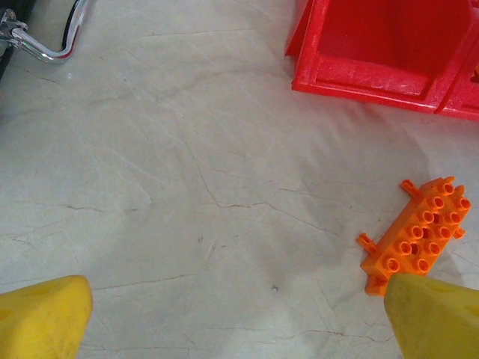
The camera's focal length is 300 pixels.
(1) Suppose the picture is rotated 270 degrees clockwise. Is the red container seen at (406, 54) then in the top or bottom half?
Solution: top
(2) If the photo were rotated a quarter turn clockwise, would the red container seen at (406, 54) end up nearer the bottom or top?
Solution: bottom
